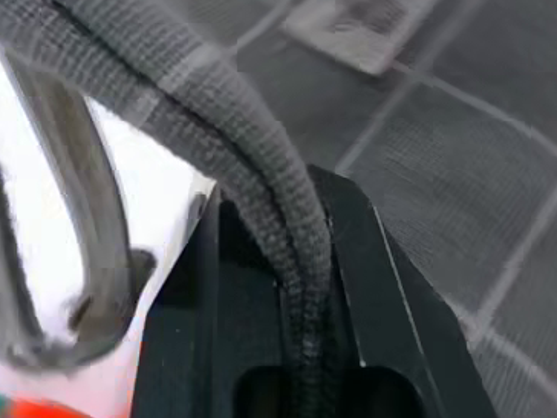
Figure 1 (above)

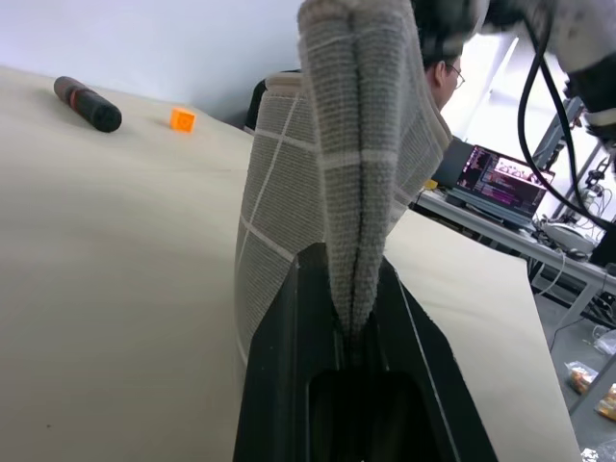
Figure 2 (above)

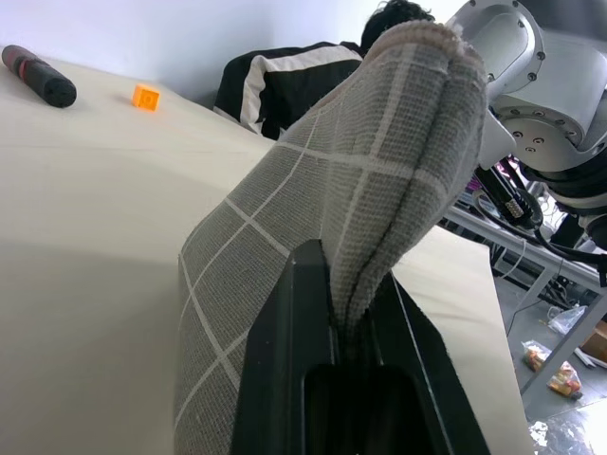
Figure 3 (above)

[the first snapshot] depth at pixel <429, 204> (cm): 12.1
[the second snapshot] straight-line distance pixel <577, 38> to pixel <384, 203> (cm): 34.7
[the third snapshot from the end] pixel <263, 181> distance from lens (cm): 6.4
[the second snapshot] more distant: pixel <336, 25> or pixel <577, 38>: pixel <577, 38>
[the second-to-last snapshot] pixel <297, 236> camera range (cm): 13.0
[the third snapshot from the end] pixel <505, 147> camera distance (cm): 13.3
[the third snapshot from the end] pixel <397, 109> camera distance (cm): 13.0
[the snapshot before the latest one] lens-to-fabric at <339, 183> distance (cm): 6.3
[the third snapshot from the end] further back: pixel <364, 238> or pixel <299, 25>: pixel <299, 25>
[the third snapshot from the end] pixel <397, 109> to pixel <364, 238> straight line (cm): 6.7
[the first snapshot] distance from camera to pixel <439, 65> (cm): 13.7
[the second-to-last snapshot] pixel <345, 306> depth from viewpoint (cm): 6.4
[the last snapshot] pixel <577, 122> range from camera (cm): 20.1
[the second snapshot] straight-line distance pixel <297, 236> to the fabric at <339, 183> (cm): 6.8
